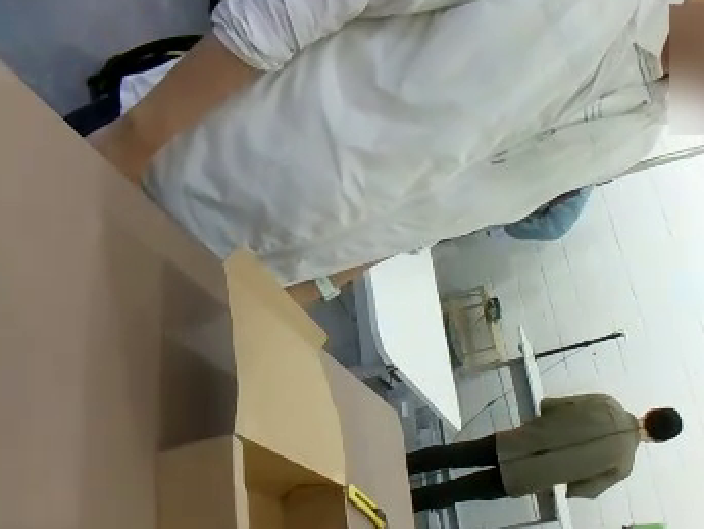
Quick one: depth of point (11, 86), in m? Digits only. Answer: 0.59
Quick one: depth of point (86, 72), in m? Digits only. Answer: 2.04
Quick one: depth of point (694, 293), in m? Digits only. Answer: 4.30
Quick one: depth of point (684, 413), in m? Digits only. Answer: 4.03
